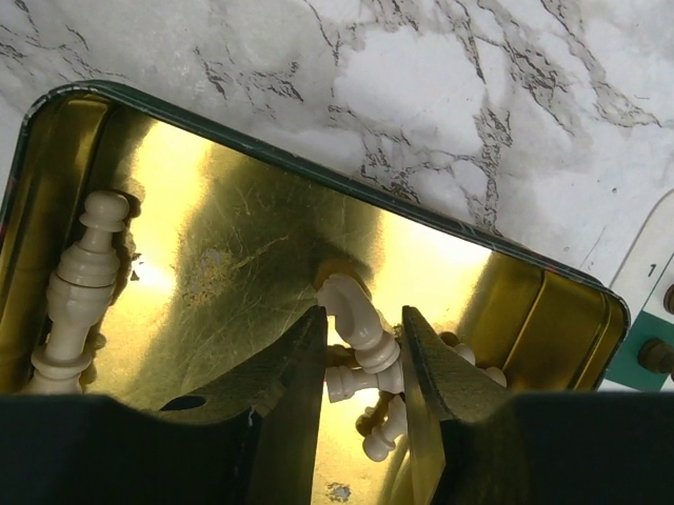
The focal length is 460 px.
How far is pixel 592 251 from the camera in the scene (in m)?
0.186

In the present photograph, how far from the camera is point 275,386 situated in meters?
0.083

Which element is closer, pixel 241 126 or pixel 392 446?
pixel 241 126

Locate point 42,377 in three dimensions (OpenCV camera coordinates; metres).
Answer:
(-0.091, 0.039, 0.150)

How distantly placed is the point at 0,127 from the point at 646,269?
0.248 metres

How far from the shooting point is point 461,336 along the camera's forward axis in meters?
0.185

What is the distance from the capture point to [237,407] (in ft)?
0.234

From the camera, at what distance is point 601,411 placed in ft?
0.104

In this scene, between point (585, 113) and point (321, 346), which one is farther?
point (585, 113)

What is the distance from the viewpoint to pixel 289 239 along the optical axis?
0.165 meters

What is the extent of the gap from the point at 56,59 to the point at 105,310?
0.080 metres

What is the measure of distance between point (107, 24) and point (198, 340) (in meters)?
0.105

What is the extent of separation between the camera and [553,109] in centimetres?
16.9

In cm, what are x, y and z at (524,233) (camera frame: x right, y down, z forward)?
(7.7, -0.8, 17.9)

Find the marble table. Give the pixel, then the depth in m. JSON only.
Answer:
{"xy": [524, 95], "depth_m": 0.166}

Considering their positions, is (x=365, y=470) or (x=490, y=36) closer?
(x=490, y=36)

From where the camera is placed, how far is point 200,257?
16.3 cm

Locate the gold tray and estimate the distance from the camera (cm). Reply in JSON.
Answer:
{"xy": [240, 242], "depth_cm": 16.3}

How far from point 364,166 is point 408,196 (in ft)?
0.065
